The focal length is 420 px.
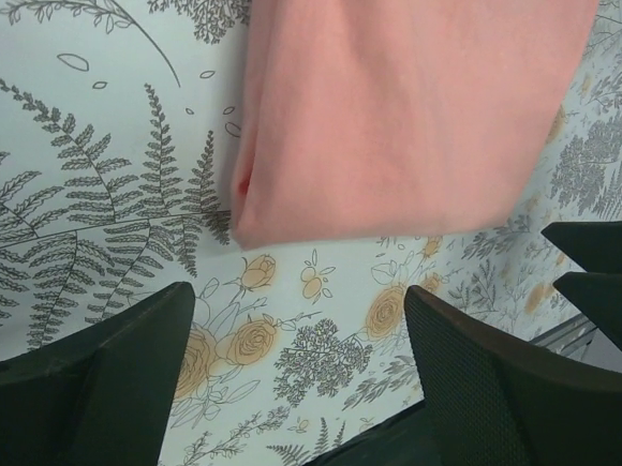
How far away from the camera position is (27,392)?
0.059 m

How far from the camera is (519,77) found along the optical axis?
24.3 centimetres

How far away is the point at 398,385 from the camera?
330 mm

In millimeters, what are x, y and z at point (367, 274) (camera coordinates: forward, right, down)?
(254, 34, 25)

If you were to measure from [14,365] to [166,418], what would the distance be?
0.055 meters

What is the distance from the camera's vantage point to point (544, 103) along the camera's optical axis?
267mm

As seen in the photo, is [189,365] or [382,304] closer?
[189,365]

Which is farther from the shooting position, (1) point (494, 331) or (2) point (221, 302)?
(2) point (221, 302)

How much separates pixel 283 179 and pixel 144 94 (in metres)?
0.055

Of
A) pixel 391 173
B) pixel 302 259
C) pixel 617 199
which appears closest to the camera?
pixel 391 173

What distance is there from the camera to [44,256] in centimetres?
13.8

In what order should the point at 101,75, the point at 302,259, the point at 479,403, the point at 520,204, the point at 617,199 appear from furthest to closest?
the point at 617,199 > the point at 520,204 > the point at 302,259 > the point at 101,75 > the point at 479,403

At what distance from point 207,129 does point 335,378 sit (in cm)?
18.3

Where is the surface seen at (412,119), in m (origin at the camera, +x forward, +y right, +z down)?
(0.173, 0.041, -0.046)

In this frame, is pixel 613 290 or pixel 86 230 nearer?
pixel 86 230

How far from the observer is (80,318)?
0.501 ft

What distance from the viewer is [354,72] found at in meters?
0.147

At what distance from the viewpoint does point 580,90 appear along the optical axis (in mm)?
349

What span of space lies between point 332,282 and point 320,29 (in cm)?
13.5

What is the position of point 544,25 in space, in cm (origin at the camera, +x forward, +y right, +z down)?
(24.1, 13.2, -11.8)

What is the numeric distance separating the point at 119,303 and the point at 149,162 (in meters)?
0.056

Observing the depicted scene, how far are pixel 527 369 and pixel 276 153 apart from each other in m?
0.105

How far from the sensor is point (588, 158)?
16.21 inches
